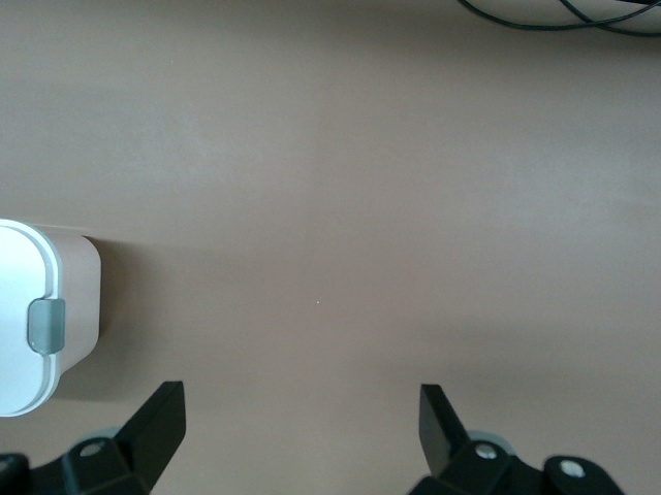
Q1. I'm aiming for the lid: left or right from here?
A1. Left

